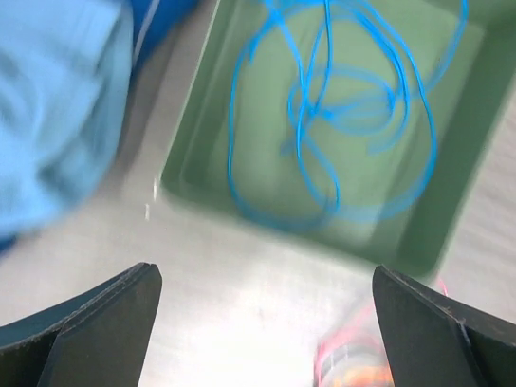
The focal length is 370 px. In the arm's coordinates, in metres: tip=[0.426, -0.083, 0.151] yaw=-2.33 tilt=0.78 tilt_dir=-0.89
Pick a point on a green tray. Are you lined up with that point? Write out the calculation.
Green tray: at (468, 99)
Where the gripper would land if lowered vertically: (245, 236)
Offset right in the image ≈ 0.162 m
Offset up in the image ≈ 0.100 m
Image right, in the arm's axes = (cos(yaw), sin(yaw)) = (cos(-2.33), sin(-2.33)) = (-0.688, -0.725)
Image up, in the arm's axes = (-sin(yaw), cos(yaw)) = (0.725, -0.688)
Move = offset right × image right + offset up × image up = 0.162 × (-0.688, -0.725) + 0.100 × (0.725, -0.688) = (-0.039, -0.186) m
New position = tip + move = (0.426, -0.083) + (-0.039, -0.186) = (0.387, -0.269) m
Length of the move = √((-0.039)² + (-0.186)²) = 0.190 m
Lined up (within 0.02 m)? 0.190 ≥ 0.02, so no
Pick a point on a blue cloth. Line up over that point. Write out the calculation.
Blue cloth: at (50, 62)
Where the gripper would land if lowered vertically: (245, 236)
Offset right in the image ≈ -0.103 m
Offset up in the image ≈ 0.100 m
Image right, in the arm's axes = (cos(yaw), sin(yaw)) = (cos(-2.33), sin(-2.33)) = (-0.688, -0.725)
Image up, in the arm's axes = (-sin(yaw), cos(yaw)) = (0.725, -0.688)
Move = offset right × image right + offset up × image up = -0.103 × (-0.688, -0.725) + 0.100 × (0.725, -0.688) = (0.143, 0.006) m
New position = tip + move = (0.426, -0.083) + (0.143, 0.006) = (0.569, -0.077) m
Length of the move = √(0.143² + 0.006²) = 0.143 m
Already lined up (within 0.02 m)? 0.143 ≥ 0.02, so no
